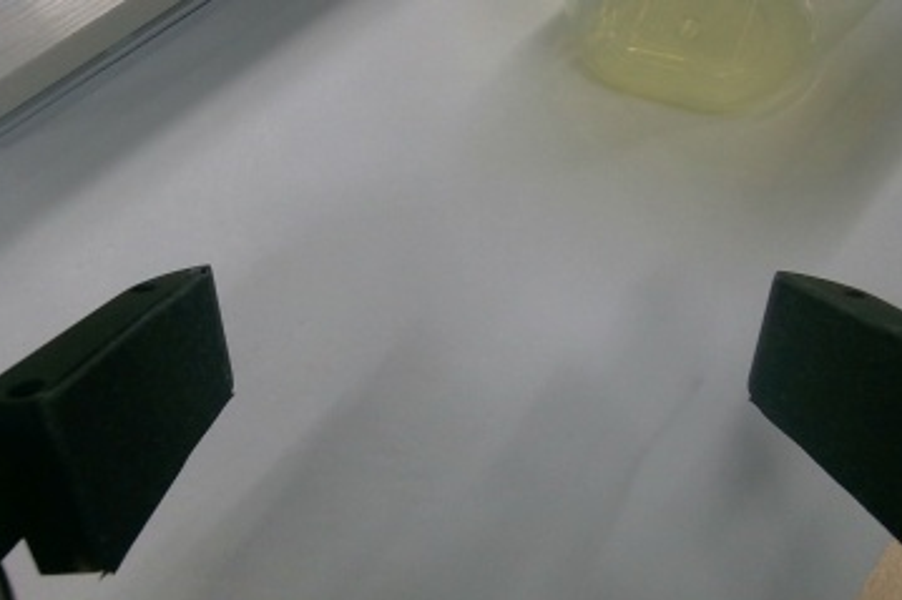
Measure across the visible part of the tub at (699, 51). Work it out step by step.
Physical size ≈ 7.4 cm
Edge pixels: (579, 56), (825, 56)
Size in the image = 825 − 579 = 246 px
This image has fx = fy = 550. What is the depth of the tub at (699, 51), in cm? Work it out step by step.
Depth = focal length × physical size ÷ size in the image = 550 × 7.4 ÷ 246 = 16.5 cm
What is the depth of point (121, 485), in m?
0.065
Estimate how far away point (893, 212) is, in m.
0.139
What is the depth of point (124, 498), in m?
0.065
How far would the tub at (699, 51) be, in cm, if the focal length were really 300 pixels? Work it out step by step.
Depth = focal length × physical size ÷ size in the image = 300 × 7.4 ÷ 246 = 9.0 cm
